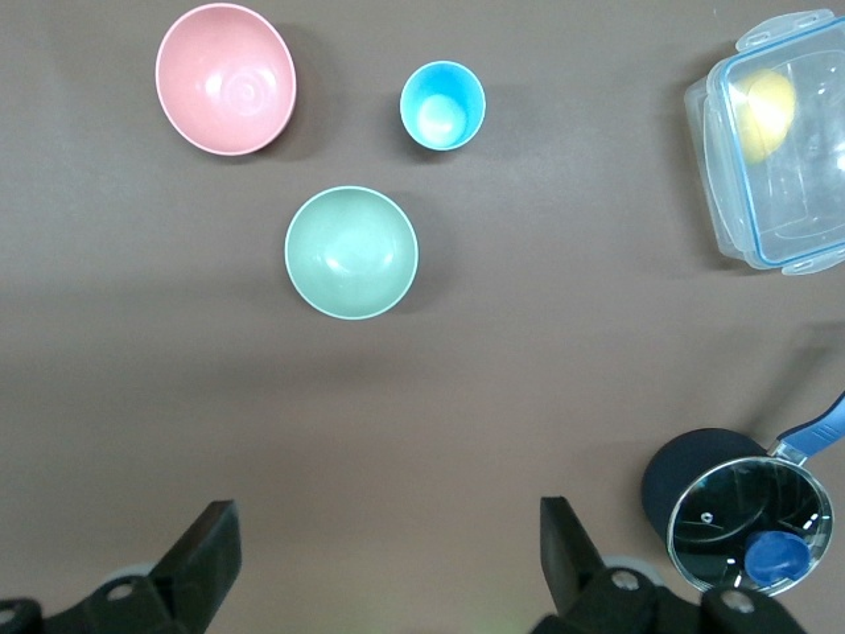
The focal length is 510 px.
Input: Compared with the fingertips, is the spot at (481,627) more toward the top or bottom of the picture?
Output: bottom
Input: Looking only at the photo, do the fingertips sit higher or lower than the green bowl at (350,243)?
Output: lower
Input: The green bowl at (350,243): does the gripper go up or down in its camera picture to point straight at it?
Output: up
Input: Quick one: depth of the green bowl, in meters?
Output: 0.55
